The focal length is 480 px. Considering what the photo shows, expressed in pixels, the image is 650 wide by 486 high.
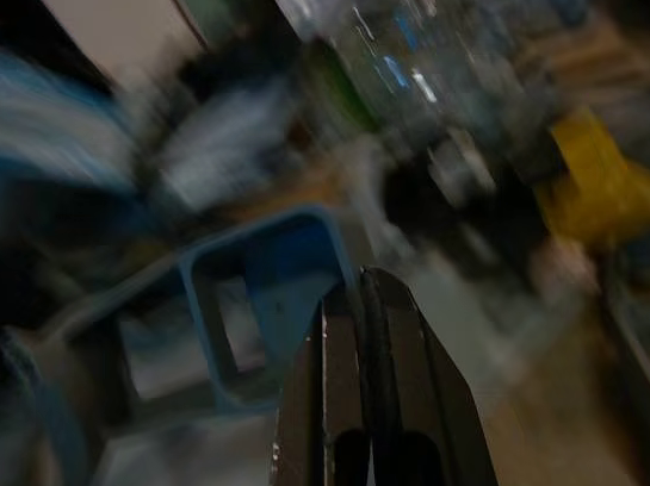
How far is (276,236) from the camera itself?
134 mm

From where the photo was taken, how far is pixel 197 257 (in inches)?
5.27

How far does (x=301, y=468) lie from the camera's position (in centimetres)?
6.8

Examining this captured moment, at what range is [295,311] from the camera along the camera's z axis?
133mm

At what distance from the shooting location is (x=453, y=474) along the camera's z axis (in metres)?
0.064

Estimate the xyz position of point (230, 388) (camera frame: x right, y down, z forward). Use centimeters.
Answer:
(-2.4, 3.6, 12.2)

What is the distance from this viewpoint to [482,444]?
71 mm

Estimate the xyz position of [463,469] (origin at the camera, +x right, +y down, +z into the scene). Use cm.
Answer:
(1.8, 3.0, 6.4)

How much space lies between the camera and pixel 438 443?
0.066 m

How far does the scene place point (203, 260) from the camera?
0.442 feet

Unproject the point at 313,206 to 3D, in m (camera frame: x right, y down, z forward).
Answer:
(-0.003, -0.009, 0.118)

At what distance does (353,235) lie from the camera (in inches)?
4.61
